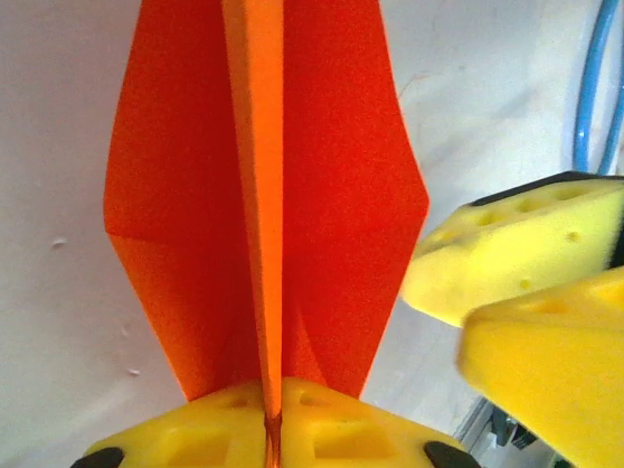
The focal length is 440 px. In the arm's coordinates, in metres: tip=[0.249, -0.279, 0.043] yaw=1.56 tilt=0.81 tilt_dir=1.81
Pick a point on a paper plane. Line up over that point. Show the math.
Paper plane: pixel (339, 192)
Going straight down, the gripper lands at: (235, 376)
Offset right in the picture ≈ 0.025 m
Offset up in the picture ≈ 0.040 m
Picture right, in the arm's axes = (cos(yaw), sin(yaw)) = (cos(1.56), sin(1.56)) = (0.011, 1.000)
Picture up, in the arm's axes = (-sin(yaw), cos(yaw)) = (-1.000, 0.011)
Move = offset right × picture right + offset up × picture up = 0.025 × (0.011, 1.000) + 0.040 × (-1.000, 0.011) = (-0.040, 0.025) m
Target = tip + move = (0.249, -0.279) + (-0.040, 0.025) = (0.209, -0.254) m
Distance to move = √((-0.040)² + 0.025²) = 0.047 m
Lined up before the move (within 0.02 m)? 0.047 ≥ 0.02, so no
